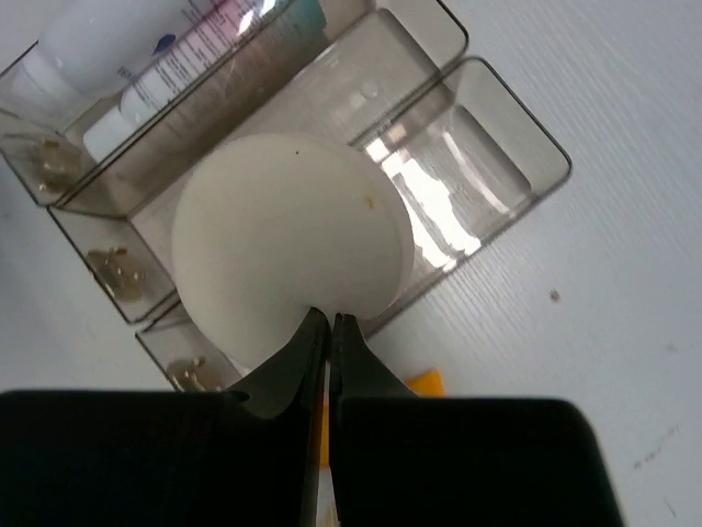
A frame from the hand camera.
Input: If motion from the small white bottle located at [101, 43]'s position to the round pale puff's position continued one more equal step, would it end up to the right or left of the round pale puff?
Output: right
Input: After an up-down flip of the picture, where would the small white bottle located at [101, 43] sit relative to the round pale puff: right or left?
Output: left
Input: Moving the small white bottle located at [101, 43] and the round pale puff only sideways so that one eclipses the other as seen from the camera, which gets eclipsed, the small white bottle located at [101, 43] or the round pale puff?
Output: the small white bottle
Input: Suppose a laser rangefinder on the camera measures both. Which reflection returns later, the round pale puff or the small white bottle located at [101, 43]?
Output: the small white bottle
